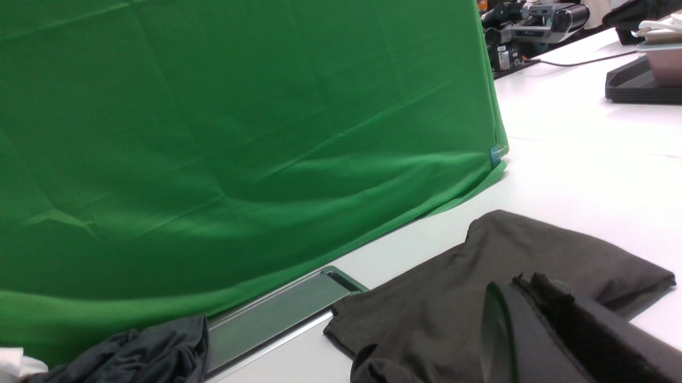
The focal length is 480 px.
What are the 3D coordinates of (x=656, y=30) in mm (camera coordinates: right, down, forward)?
(665, -356, 1022)

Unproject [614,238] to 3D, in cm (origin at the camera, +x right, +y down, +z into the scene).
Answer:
(35.6, 5.4, 63.5)

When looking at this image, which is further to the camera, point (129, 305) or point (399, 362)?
point (129, 305)

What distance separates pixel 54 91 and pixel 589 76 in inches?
53.94

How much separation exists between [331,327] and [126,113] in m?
0.36

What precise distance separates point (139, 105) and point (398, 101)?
39.3 cm

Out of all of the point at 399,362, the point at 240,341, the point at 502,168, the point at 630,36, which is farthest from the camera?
the point at 630,36

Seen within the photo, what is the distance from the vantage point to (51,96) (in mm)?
537

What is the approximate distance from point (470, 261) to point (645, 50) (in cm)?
75.5

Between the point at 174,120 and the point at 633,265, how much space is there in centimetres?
57.8

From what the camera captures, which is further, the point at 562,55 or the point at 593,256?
the point at 562,55

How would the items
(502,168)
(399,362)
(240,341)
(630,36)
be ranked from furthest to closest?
(630,36)
(502,168)
(240,341)
(399,362)

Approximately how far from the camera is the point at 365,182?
0.77m

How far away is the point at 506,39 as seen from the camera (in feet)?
5.97

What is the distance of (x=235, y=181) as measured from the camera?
0.66 meters

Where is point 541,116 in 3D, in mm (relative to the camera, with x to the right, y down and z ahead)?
(483, -199, 1180)

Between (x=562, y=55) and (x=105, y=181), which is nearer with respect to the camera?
(x=105, y=181)

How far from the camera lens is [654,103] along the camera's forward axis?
1058 mm

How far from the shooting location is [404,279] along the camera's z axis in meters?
0.65

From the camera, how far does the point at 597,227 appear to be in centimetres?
66.8

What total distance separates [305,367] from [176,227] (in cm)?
24.6

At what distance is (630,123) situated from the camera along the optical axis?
39.16 inches

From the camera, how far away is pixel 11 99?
1.705ft
